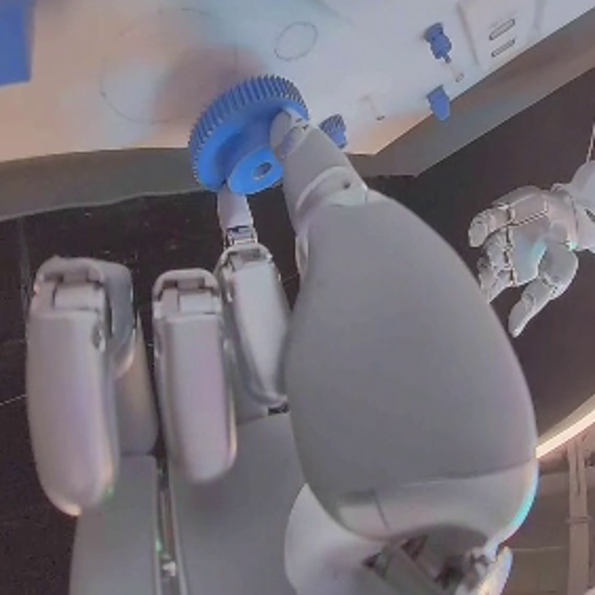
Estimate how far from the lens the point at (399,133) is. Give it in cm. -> 32.0 cm
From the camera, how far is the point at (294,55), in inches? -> 5.1 in
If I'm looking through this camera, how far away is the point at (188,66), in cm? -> 10.8 cm
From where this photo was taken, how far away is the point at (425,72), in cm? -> 19.2 cm
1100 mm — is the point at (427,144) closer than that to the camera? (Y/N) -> Y
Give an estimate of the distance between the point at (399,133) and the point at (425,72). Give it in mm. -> 130 mm
